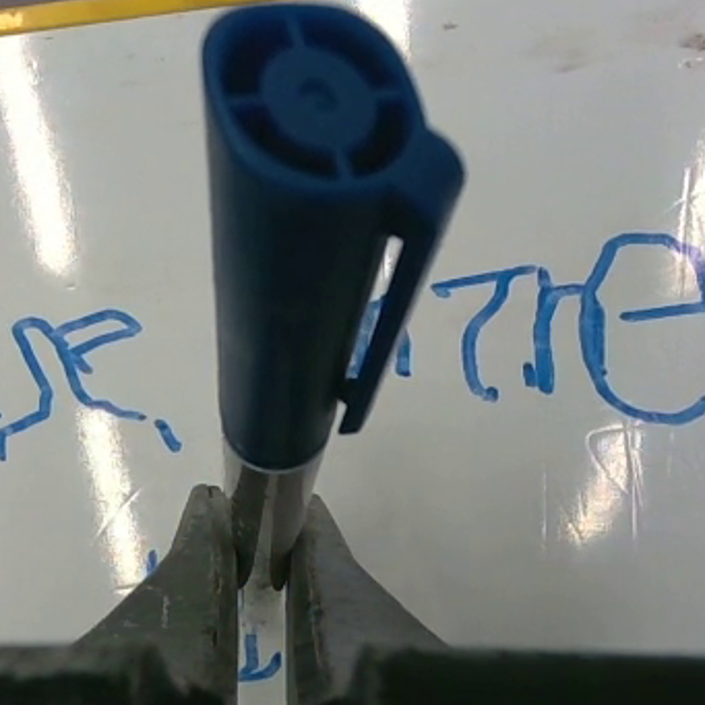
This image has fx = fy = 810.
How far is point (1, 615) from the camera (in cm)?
20.2
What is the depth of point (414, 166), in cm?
4.9
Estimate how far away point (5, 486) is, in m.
0.201
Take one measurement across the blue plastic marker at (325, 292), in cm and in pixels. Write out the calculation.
Real size ≈ 1.5 cm
Endpoints: (216, 298), (418, 288)
Apparent size = √((418 − 216)² + (298 − 288)²) = 202 px
